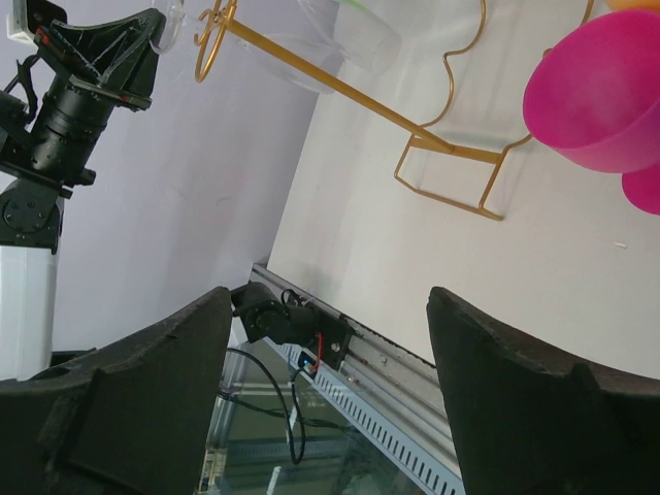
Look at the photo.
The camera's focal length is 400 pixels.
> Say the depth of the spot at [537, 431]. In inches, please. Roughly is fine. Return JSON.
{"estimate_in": 3}
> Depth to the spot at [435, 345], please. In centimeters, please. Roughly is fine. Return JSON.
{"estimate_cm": 14}
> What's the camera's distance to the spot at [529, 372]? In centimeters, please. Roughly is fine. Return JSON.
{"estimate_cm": 7}
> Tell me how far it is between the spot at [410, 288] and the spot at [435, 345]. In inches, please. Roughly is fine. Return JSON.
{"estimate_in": 16}
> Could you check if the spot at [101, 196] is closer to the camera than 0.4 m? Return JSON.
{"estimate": false}
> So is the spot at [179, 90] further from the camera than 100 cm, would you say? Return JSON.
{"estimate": false}
